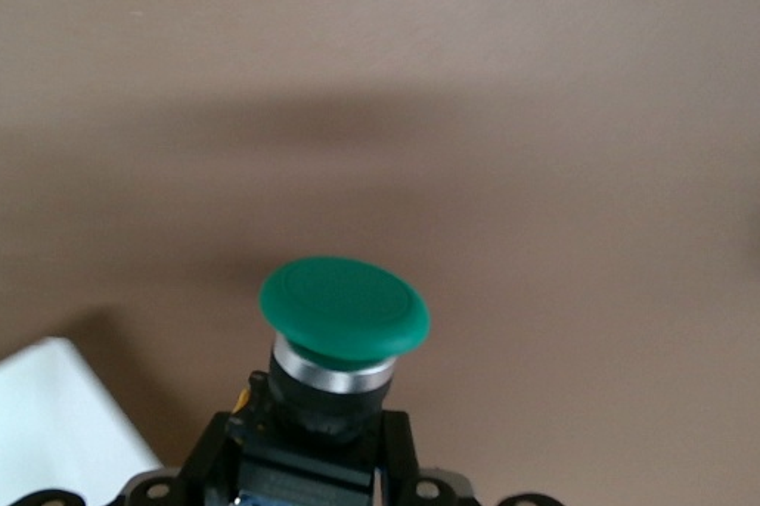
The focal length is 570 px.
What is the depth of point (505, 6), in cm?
30.1
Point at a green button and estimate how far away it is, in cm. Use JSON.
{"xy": [344, 310], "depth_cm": 13.4}
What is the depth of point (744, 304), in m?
0.343
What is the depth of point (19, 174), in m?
0.350
